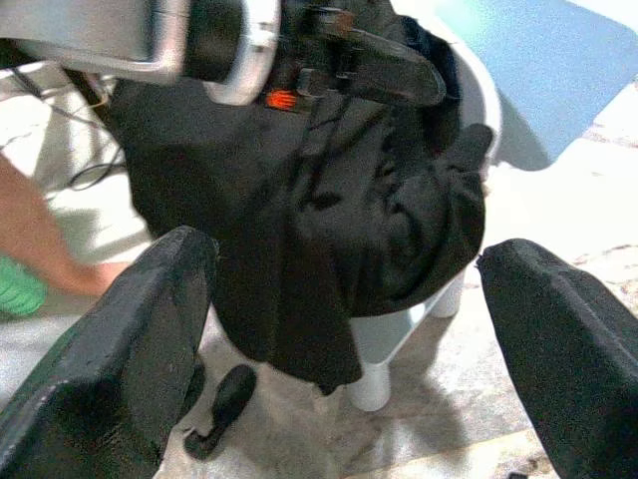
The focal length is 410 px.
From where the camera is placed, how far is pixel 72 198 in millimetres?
1037

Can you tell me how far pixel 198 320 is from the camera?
90mm

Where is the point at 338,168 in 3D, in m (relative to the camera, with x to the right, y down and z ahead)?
(0.017, -0.057, 0.321)

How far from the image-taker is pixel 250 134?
0.931 ft

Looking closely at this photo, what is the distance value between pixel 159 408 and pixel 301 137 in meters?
0.255

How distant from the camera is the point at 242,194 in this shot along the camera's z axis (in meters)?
0.278

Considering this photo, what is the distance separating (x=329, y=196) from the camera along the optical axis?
0.308 m

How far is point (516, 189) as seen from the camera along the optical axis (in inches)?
36.37

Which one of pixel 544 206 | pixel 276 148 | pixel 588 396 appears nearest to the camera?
pixel 588 396

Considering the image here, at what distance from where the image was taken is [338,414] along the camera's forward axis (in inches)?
28.86

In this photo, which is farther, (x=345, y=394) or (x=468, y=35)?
(x=345, y=394)

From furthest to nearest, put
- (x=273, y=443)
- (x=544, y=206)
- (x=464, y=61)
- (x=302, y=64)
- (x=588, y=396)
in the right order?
(x=544, y=206) > (x=273, y=443) > (x=464, y=61) > (x=302, y=64) > (x=588, y=396)

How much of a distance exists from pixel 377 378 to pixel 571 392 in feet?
1.944

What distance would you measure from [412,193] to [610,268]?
0.730 m

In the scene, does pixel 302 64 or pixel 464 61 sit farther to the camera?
pixel 464 61

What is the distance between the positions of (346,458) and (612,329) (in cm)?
73.1

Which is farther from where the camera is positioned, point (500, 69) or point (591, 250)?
point (591, 250)

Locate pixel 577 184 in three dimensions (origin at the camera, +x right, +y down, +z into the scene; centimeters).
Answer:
(59.7, -12.8, 91.5)

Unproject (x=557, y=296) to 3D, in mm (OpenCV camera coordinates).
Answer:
(43, 10, 71)

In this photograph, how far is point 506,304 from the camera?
0.088 m

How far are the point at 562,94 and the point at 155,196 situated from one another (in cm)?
38.2

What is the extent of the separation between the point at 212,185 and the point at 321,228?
82 mm

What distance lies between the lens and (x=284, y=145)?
0.957 feet
